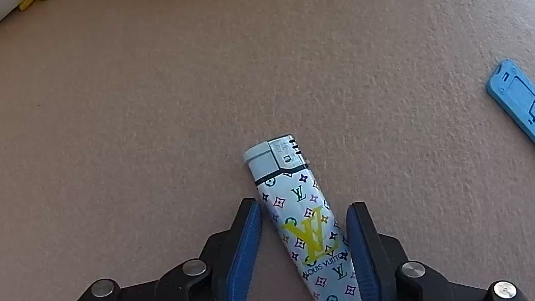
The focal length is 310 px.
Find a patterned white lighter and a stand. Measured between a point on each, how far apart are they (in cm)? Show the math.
Patterned white lighter: pixel (304, 229), depth ≈ 11.6 cm
Stand: pixel (531, 113), depth ≈ 15.7 cm
Offset across the image ≈ 14.9 cm
Depth offset = 15.7 - 11.6 = 4.1 cm
Total distance = √(offset across the image² + depth offset²) = √(14.9² + 4.1²) = 15.5 cm
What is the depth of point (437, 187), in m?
0.139
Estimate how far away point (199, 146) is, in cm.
13.2
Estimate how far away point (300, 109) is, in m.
0.144
